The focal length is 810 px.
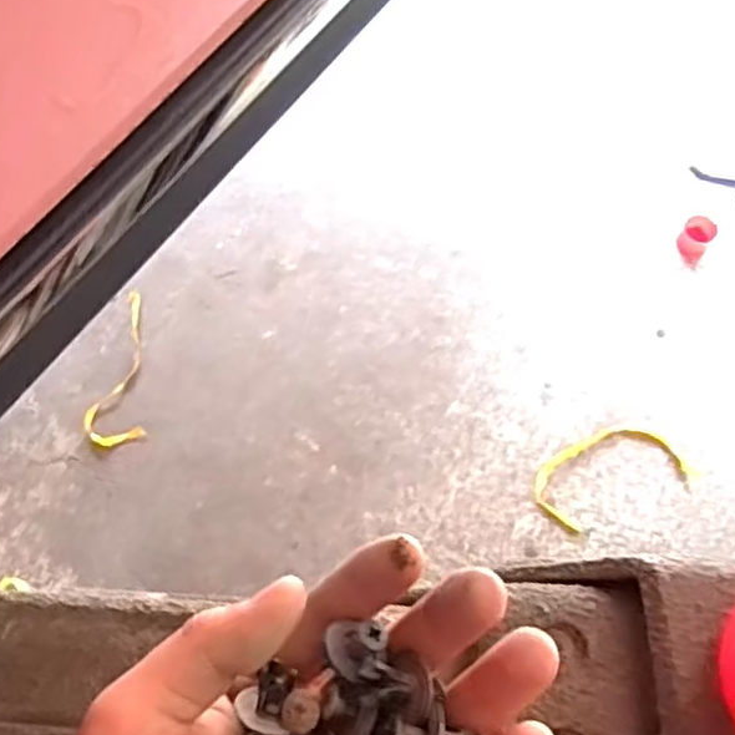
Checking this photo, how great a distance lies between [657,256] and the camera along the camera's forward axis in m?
1.69

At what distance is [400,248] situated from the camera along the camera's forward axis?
5.442 ft

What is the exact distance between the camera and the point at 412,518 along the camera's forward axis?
1.43 metres

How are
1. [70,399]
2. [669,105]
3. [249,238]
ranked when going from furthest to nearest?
[669,105]
[249,238]
[70,399]

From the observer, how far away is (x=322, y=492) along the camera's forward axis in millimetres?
1494

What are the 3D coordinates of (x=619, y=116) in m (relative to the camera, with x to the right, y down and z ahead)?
(0.573, -0.573, 1.876)

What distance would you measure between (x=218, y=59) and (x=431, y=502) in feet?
4.20

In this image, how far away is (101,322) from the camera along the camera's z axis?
1512 mm

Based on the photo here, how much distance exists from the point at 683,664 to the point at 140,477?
1343 mm

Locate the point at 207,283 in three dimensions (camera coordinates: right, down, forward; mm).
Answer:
(-318, -167, 1581)

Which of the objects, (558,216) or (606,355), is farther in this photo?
(558,216)

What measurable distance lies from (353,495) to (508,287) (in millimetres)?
519

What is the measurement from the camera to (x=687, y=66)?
1990 millimetres

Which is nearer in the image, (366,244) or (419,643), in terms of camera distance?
(419,643)

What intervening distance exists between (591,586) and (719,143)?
1.78 meters

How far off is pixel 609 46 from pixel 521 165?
45.7 centimetres

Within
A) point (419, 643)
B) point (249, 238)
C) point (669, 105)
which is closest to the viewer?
point (419, 643)

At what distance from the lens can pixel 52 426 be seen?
1477 millimetres

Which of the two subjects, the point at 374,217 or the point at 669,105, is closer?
the point at 374,217

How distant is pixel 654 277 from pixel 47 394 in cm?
120.6

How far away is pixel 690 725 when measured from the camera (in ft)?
0.89

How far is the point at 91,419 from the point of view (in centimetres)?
149.7

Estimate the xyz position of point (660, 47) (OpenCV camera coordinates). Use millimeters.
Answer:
(719, -787, 2028)
